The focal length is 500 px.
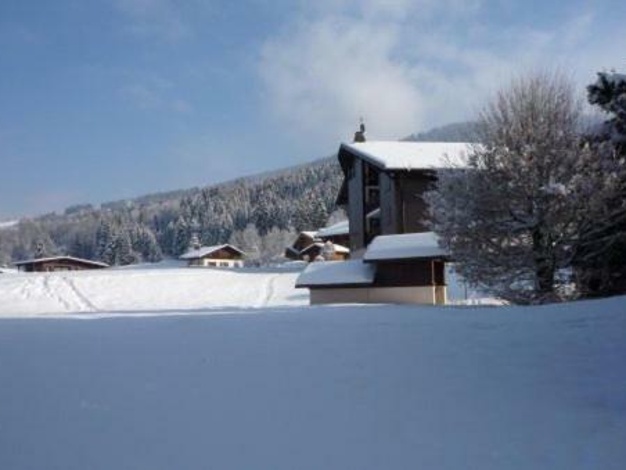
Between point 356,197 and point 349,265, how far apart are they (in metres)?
9.87

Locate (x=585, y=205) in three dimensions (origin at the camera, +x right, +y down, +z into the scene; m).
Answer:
(8.88, -0.95, 16.48)

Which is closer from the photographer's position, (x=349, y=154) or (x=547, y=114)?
(x=547, y=114)

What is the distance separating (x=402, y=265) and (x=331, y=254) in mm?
27318

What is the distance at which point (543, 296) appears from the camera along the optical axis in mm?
16904

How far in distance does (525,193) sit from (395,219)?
42.7ft

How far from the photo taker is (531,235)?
17.4 m

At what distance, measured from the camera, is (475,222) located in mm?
17497

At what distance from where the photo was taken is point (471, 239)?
1748 centimetres

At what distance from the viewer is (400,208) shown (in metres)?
29.4

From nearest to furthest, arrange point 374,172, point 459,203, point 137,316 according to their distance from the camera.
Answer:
point 137,316, point 459,203, point 374,172

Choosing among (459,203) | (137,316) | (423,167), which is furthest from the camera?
(423,167)

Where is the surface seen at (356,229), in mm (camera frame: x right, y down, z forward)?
(3198, -398, 36682)

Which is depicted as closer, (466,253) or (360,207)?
(466,253)

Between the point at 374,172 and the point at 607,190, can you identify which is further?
the point at 374,172

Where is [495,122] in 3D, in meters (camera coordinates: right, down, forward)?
(6.85, -4.21, 18.96)

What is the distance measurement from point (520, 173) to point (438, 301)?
9436 mm

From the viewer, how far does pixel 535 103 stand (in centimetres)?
1841

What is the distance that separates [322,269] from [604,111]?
601 inches

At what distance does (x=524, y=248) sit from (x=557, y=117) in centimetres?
500

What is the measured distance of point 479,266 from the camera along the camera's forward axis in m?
17.3

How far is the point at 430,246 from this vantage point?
24.5 meters

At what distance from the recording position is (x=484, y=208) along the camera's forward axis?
56.6 feet
